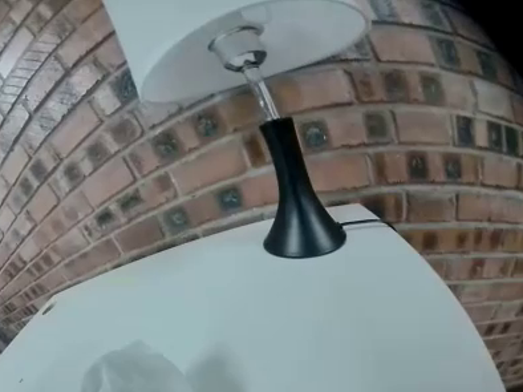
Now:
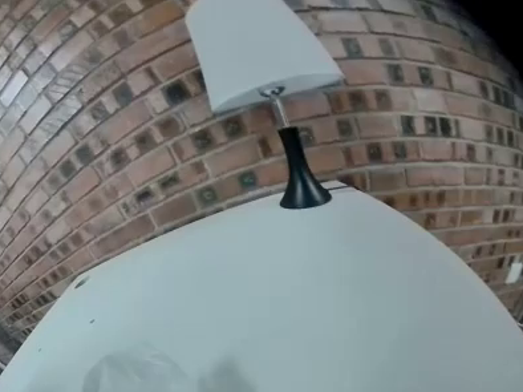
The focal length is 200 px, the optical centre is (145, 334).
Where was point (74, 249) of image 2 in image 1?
[47, 268]
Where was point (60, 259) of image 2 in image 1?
[36, 277]
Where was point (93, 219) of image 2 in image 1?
[59, 241]
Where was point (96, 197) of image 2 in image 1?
[57, 218]
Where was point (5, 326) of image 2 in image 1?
[2, 327]
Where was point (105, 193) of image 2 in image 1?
[65, 214]
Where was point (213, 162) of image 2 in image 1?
[182, 175]
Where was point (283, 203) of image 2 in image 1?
[267, 243]
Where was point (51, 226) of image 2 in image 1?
[22, 244]
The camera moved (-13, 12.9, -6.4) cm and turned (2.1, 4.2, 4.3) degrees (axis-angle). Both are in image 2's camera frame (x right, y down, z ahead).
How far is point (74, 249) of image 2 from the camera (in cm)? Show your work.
In image 1: (47, 268)
Lens distortion: too large to triangulate
Estimated depth ≈ 63.3 cm
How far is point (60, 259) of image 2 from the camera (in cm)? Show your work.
In image 1: (36, 277)
Lens distortion: too large to triangulate
Estimated depth ≈ 68.3 cm
